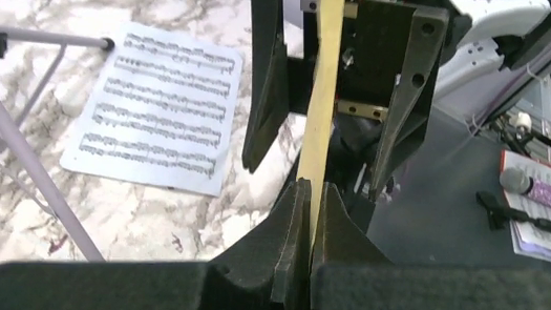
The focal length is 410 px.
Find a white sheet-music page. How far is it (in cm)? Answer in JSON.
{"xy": [163, 107], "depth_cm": 63.6}
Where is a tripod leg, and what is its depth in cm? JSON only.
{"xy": [36, 167], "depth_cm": 37.3}
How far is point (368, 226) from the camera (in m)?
0.67
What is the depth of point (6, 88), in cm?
55.6
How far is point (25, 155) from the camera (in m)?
0.37
